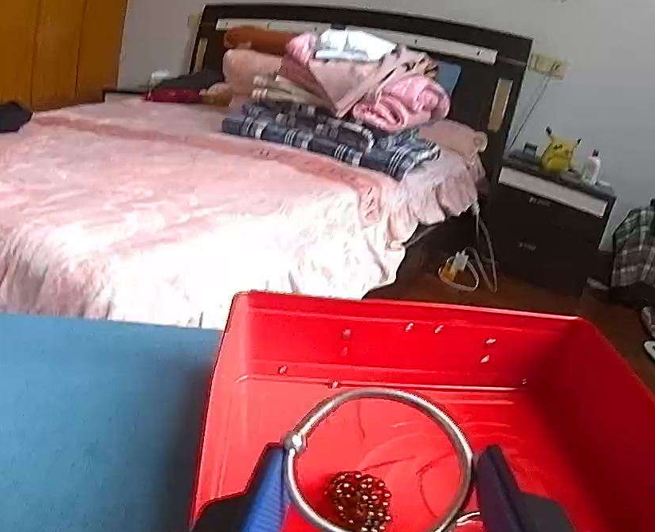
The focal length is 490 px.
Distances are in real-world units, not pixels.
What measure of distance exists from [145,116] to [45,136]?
0.484 meters

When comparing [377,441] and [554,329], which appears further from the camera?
[554,329]

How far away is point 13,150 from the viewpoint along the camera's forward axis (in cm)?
112.6

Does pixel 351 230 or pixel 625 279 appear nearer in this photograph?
pixel 351 230

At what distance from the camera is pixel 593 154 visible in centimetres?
174.4

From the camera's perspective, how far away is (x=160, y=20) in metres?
2.969

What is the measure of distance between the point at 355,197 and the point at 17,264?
2.376ft

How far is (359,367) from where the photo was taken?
0.324 m

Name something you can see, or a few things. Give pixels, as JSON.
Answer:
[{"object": "silver ring", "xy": [378, 467]}]

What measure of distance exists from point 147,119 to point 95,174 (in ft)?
2.748

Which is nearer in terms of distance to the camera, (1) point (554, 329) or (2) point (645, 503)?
(2) point (645, 503)

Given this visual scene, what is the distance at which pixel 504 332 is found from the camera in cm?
32.0

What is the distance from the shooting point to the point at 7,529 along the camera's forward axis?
0.601 feet

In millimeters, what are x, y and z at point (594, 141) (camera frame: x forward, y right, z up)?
(1997, 1208, 624)

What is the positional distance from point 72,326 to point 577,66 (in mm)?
2293

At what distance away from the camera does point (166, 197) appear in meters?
0.811

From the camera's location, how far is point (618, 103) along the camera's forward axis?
74.39 inches

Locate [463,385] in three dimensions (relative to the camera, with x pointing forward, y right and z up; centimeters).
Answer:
(33.6, 9.7, -8.5)
